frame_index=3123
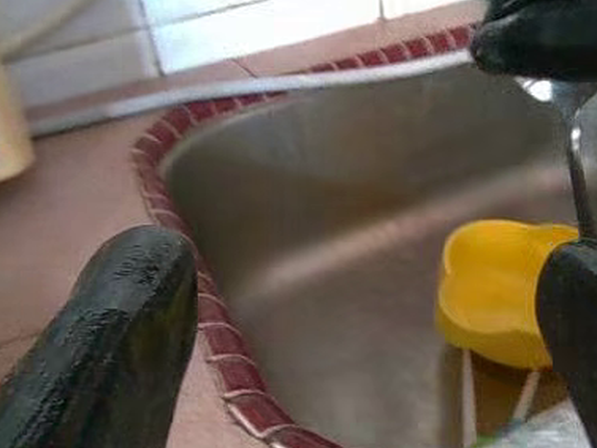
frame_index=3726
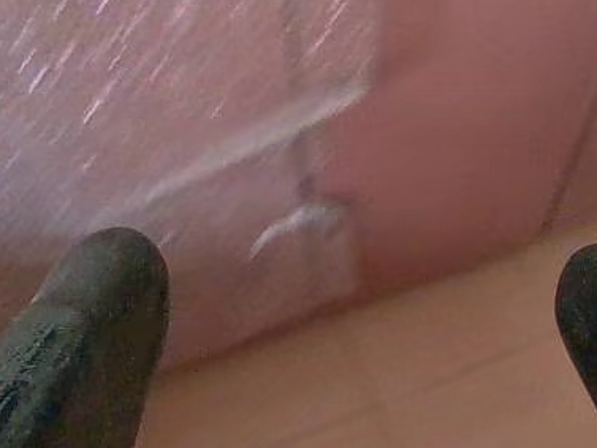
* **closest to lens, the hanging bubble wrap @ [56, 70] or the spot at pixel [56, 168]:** the hanging bubble wrap @ [56, 70]
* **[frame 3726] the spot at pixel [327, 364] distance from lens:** 87.7 cm
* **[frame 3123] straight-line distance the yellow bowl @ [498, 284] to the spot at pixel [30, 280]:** 27.8 cm
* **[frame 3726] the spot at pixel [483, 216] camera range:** 80.7 cm
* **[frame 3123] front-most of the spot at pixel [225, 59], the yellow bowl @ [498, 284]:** the yellow bowl @ [498, 284]
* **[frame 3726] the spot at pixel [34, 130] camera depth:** 42.8 cm
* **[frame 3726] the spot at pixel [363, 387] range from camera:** 85.6 cm
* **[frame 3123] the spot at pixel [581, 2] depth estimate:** 22.3 cm
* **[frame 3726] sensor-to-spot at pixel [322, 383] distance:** 86.5 cm
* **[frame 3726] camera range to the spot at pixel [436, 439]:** 81.2 cm
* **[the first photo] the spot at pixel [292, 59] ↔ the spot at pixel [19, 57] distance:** 19.2 cm
